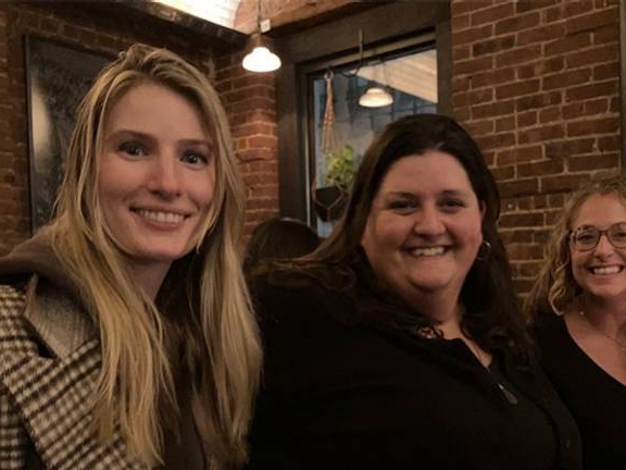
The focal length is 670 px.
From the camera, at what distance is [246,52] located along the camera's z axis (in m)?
4.90

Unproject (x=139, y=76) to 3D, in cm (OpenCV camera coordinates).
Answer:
(-30, -27, 118)

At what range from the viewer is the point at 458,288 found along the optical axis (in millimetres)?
1615

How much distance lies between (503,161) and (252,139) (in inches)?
78.0

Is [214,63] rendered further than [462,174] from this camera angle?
Yes

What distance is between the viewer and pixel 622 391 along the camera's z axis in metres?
1.90

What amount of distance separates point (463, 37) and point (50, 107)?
2.40 m

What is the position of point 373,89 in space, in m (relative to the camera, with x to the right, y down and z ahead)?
(0.41, -0.98, 4.52)

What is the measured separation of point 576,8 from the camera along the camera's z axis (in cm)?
330

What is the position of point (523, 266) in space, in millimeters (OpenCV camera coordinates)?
(1103, 162, 3485)

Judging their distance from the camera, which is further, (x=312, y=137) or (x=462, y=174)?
(x=312, y=137)

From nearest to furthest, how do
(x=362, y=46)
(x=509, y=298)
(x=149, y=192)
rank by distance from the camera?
1. (x=149, y=192)
2. (x=509, y=298)
3. (x=362, y=46)

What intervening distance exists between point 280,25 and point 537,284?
3.05 meters

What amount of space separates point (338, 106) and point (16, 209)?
7.14ft

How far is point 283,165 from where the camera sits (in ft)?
16.0

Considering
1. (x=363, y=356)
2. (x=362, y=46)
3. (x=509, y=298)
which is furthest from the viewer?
(x=362, y=46)

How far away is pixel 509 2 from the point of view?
3536mm

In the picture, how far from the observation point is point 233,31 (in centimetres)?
476

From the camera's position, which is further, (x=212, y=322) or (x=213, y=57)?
(x=213, y=57)

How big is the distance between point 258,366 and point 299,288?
193 millimetres

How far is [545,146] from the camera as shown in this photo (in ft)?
11.2

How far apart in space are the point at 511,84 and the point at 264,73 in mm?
1975

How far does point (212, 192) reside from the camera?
126 centimetres
